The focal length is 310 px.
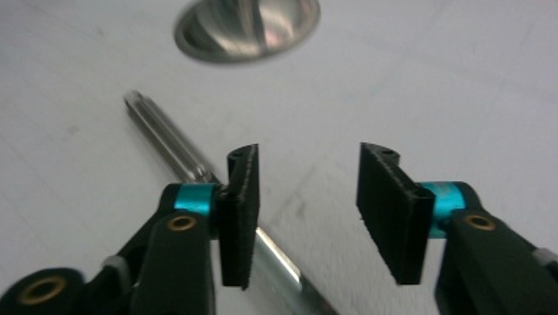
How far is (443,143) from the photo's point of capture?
0.659ft

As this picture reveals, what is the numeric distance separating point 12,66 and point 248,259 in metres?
0.380

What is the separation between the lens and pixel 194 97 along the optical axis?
25.6 cm

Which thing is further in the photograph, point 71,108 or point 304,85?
point 71,108

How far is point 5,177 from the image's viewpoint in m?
0.232

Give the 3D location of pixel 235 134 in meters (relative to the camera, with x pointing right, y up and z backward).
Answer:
(-0.032, 0.017, -0.227)

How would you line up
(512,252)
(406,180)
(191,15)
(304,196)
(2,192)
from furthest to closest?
1. (191,15)
2. (2,192)
3. (304,196)
4. (406,180)
5. (512,252)

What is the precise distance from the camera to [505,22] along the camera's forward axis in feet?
0.856

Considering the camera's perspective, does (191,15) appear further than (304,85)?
Yes

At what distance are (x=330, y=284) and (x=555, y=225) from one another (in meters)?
0.122

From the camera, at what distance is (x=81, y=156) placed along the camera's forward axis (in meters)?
0.235

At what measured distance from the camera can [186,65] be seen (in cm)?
28.2

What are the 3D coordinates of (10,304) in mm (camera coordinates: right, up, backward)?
(-42, -23, -49)

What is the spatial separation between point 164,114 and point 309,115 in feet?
0.368

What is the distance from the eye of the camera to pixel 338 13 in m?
0.299

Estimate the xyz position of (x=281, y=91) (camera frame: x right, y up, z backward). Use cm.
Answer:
(0.2, 5.2, -24.7)

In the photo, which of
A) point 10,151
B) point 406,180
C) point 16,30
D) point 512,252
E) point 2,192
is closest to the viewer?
point 512,252

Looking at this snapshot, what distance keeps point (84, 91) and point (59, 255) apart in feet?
0.513

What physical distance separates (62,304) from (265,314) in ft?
0.411

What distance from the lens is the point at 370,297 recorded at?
0.155 m

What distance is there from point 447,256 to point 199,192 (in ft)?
0.196

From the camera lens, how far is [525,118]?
20.4cm

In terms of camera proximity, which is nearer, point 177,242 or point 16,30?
point 177,242
